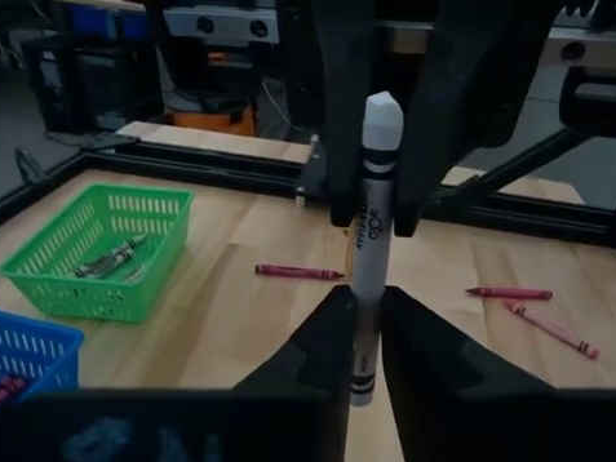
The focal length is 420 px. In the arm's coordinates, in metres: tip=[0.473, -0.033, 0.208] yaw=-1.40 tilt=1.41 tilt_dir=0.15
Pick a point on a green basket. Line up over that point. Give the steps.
Green basket: at (118, 212)
Where the gripper would land: (373, 308)
Error right in the picture ≈ -0.231 m
Error up in the picture ≈ 0.317 m
Picture right, in the arm's axes = (cos(yaw), sin(yaw)) = (cos(-1.40), sin(-1.40)) = (0.170, -0.985)
Picture up, in the arm's axes = (-sin(yaw), cos(yaw)) = (0.985, 0.170)
Move = error right * picture right + error up * picture up = -0.231 * (0.170, -0.985) + 0.317 * (0.985, 0.170) = (0.273, 0.281) m
Target = tip + move = (0.473, -0.033) + (0.273, 0.281) = (0.746, 0.248) m
Distance to move = sqrt(0.273^2 + 0.281^2) = 0.392 m
Lined up already (within 0.02 m)? 0.392 >= 0.02, so no
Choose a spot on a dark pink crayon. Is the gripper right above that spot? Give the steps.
Dark pink crayon: at (500, 292)
Where the gripper would land: (373, 308)
Error right in the picture ≈ 0.181 m
Error up in the picture ≈ 0.265 m
Picture right, in the arm's axes = (cos(yaw), sin(yaw)) = (cos(-1.40), sin(-1.40)) = (0.170, -0.985)
Picture up, in the arm's axes = (-sin(yaw), cos(yaw)) = (0.985, 0.170)
Move = error right * picture right + error up * picture up = 0.181 * (0.170, -0.985) + 0.265 * (0.985, 0.170) = (0.292, -0.133) m
Target = tip + move = (0.473, -0.033) + (0.292, -0.133) = (0.765, -0.166) m
Distance to move = sqrt(0.292^2 + (-0.133)^2) = 0.321 m
Lined up (within 0.02 m)? 0.321 >= 0.02, so no
